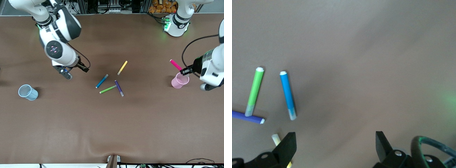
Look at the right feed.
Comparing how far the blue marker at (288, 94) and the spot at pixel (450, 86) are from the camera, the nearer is the blue marker at (288, 94).
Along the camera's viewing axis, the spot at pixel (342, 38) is 31.3 centimetres out.
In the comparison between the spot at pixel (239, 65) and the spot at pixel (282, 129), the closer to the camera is the spot at pixel (239, 65).
